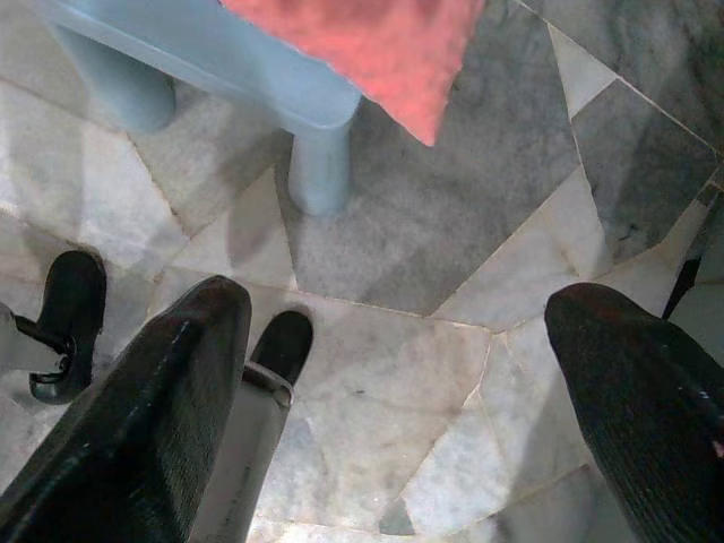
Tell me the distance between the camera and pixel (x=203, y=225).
Pixel (x=203, y=225) is at a depth of 62.6 centimeters.

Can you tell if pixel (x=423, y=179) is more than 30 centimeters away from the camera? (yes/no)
Yes

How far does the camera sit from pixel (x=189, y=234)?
The scene depth at pixel (x=189, y=234) is 62.4 centimeters.

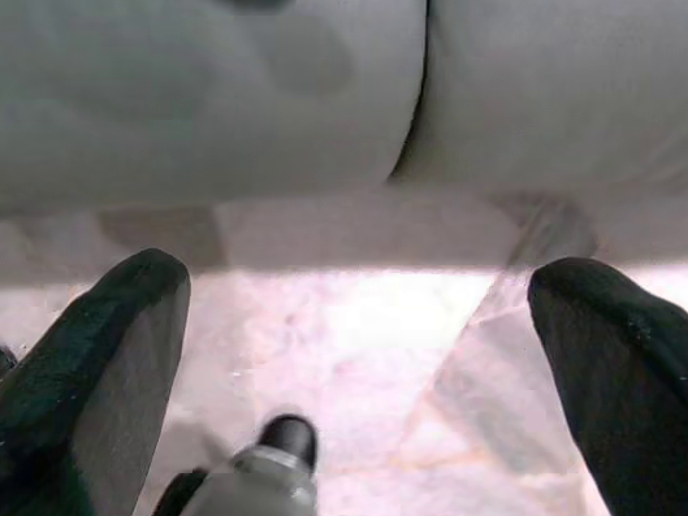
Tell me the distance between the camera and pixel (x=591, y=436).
Pixel (x=591, y=436) is at a depth of 8.5 centimeters.

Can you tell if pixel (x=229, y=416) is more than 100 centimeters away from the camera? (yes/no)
No

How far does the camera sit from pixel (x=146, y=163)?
The scene depth at pixel (x=146, y=163) is 24.1 centimeters.

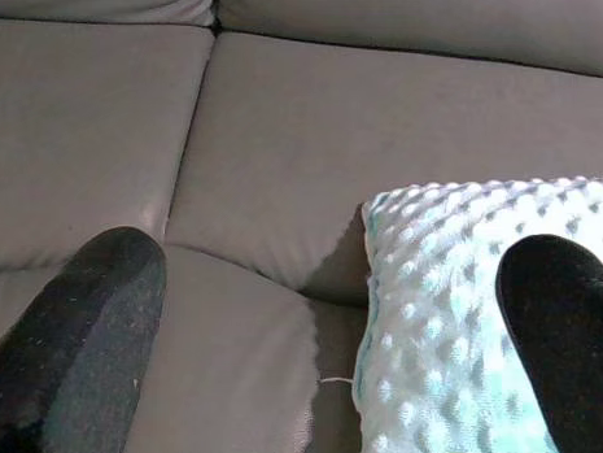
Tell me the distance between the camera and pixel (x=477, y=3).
Pixel (x=477, y=3) is at a depth of 55.4 centimeters.

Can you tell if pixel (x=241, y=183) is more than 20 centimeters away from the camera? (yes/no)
Yes

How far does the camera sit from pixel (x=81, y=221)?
The scene depth at pixel (x=81, y=221) is 41.4 centimeters.

